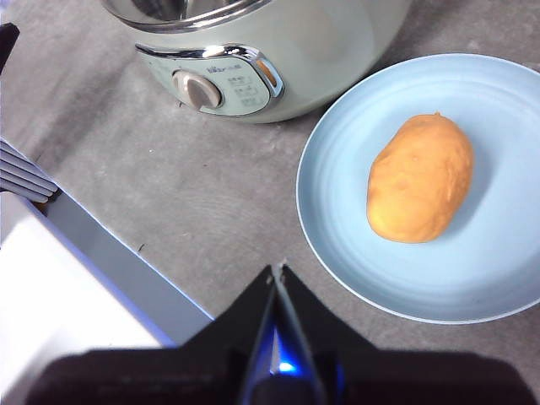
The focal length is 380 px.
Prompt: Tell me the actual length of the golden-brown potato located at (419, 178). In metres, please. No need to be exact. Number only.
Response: 0.09

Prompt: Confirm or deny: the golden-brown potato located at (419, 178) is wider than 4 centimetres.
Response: Yes.

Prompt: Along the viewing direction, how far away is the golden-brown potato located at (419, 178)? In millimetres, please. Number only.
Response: 235

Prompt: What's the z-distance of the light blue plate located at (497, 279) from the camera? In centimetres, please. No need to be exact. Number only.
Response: 25

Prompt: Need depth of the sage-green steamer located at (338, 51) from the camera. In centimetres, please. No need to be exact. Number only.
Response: 28

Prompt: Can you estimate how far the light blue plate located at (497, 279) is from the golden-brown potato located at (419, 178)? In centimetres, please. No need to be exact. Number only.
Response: 9

